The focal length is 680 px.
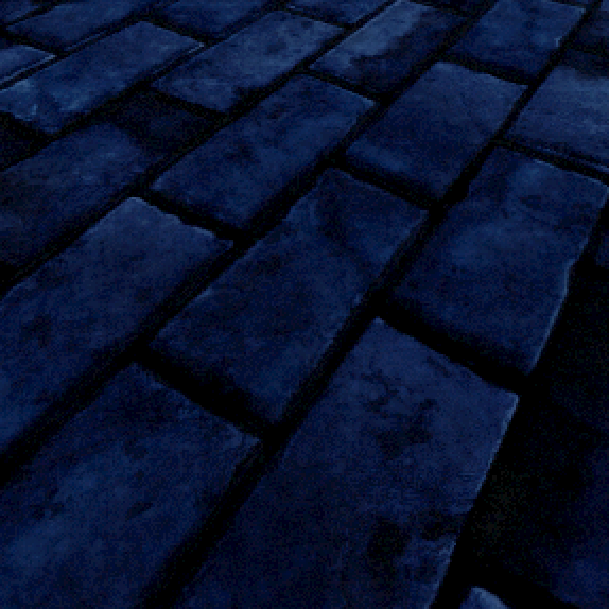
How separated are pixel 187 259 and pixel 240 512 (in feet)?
1.61

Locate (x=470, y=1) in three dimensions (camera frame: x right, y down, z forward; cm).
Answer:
(57, -105, 221)

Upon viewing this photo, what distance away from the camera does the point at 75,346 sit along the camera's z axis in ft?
3.69

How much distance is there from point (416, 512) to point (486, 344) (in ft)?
1.05

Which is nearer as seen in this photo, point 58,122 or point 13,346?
point 13,346

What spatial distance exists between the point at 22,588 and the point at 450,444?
596 millimetres

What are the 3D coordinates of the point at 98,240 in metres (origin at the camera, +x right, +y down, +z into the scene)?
(-0.40, -0.13, 1.30)

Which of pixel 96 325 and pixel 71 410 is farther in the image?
pixel 96 325

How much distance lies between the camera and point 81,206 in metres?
1.38

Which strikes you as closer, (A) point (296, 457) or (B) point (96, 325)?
(A) point (296, 457)

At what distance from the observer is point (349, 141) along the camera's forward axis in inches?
61.2

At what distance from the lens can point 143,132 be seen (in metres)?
1.58

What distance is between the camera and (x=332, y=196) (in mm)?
1421

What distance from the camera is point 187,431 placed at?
1.03 m

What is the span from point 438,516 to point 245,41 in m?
1.42

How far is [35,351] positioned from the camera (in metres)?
1.11

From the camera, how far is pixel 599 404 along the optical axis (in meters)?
1.14

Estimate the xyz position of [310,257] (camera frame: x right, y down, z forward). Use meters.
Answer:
(0.01, -0.10, 1.28)

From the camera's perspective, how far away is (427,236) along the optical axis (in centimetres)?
135

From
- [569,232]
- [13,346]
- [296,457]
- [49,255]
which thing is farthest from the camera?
[569,232]

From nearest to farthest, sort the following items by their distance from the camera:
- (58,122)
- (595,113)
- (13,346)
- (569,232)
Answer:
(13,346) < (569,232) < (58,122) < (595,113)

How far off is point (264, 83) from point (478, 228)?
735 millimetres

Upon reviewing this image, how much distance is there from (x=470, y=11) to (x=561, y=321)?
53.1 inches
